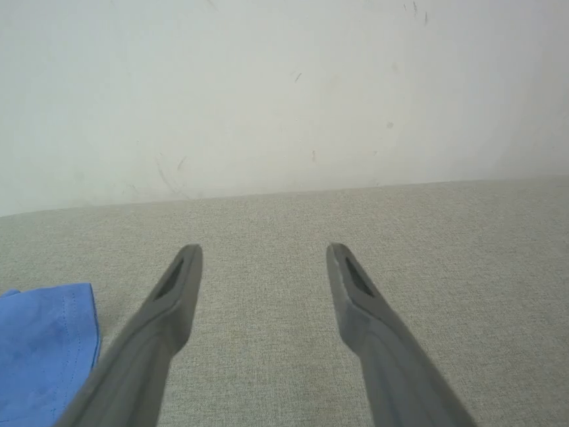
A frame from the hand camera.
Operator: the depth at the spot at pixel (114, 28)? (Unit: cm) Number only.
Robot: 42.5
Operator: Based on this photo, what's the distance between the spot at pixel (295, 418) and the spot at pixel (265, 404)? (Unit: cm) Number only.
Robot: 2.0
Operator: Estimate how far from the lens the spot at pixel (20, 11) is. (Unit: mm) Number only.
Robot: 402
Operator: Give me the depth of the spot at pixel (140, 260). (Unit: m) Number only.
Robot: 0.319
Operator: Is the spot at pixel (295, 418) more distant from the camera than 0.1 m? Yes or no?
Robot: Yes.
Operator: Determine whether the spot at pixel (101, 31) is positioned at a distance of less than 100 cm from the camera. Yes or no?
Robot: Yes.
